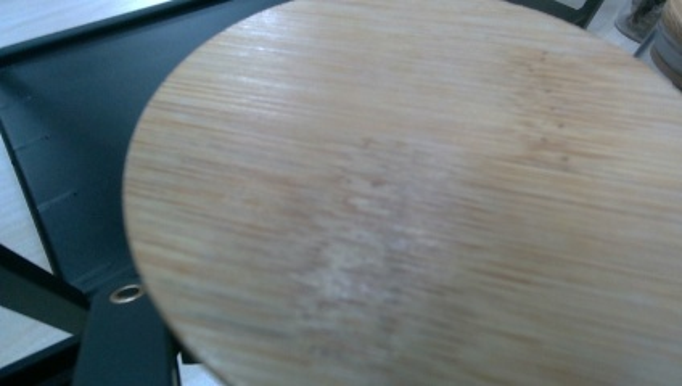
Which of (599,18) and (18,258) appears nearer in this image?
(18,258)

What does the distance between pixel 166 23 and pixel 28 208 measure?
6.36 inches

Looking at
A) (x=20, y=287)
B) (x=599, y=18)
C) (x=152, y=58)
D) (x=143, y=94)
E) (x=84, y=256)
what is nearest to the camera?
(x=20, y=287)

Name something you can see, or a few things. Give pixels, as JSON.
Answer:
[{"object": "round lid", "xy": [417, 200]}]

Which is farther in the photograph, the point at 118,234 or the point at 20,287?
the point at 118,234

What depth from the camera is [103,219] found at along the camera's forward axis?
0.159 metres

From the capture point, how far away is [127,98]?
0.670ft

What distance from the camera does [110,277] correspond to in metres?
0.140

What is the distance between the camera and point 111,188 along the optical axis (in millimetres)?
168

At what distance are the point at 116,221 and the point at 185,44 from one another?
143mm

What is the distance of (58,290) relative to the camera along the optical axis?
114 millimetres

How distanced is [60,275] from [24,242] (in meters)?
0.037

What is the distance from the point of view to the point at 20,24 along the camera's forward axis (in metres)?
0.271

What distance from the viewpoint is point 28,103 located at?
19.8cm

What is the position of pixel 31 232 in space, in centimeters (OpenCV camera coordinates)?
(-14.5, 1.8, 16.2)

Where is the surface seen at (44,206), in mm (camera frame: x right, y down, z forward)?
(-137, 6, 160)

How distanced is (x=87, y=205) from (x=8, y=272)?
7.4cm

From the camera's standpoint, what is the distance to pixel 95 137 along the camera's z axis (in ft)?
0.609
